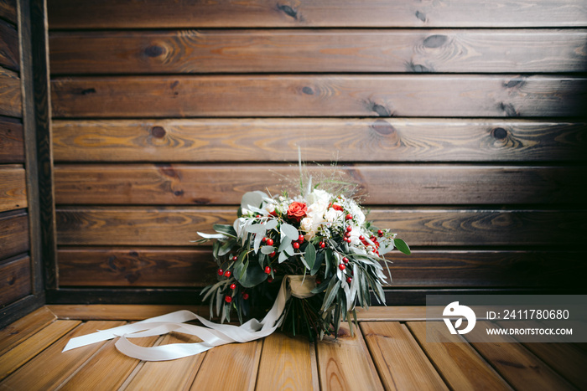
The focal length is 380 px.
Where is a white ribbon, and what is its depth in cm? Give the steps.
Pixel: (196, 331)
Edges: (63, 351), (309, 295)
Size in pixels = sqrt((309 - 63)**2 + (351 - 295)**2) = 252 px
Physical size ~ 55.1 cm
Distance from the camera = focal length * physical size / size in pixels = 380 * 55.1 / 252 = 83.1 cm
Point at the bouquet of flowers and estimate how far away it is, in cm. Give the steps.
Pixel: (300, 258)
Edges: (216, 263), (409, 251)
Size in pixels = sqrt((409 - 216)**2 + (263 - 251)**2) = 193 px
Physical size ~ 40.6 cm
Distance from the camera = focal length * physical size / size in pixels = 380 * 40.6 / 193 = 79.9 cm
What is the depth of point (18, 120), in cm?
92.4
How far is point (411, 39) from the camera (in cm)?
94.7
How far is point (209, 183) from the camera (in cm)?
97.8
